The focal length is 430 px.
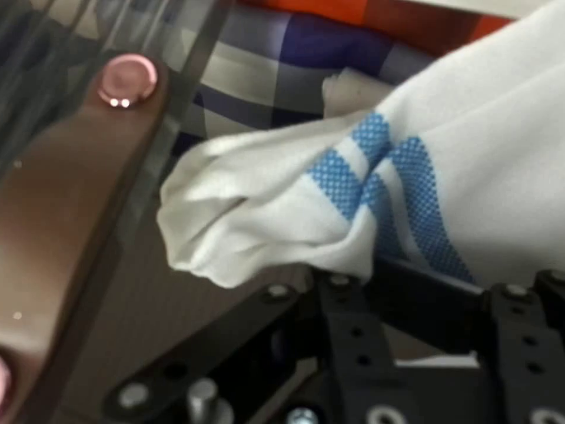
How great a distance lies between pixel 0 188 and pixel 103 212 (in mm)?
21

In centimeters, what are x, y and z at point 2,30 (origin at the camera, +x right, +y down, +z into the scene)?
(-14.8, -9.6, 22.4)

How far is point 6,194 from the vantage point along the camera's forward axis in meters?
0.087

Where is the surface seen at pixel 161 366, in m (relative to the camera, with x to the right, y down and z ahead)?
(-0.026, 0.033, 0.090)

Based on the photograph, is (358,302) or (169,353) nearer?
(169,353)

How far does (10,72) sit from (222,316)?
21.3cm

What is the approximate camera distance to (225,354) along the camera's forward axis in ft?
0.312

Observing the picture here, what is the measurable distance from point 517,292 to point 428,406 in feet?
0.184

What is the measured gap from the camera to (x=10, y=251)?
85 millimetres

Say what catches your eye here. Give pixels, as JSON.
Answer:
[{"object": "white towel", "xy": [532, 159]}]

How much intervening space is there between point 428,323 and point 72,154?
9.4 centimetres

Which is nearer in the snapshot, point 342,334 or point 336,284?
point 342,334

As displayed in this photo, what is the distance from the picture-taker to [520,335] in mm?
98

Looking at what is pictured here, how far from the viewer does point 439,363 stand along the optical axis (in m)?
0.101

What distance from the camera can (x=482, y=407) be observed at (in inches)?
3.27

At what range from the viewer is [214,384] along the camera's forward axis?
9.1 cm

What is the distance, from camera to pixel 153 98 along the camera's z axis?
0.364 ft
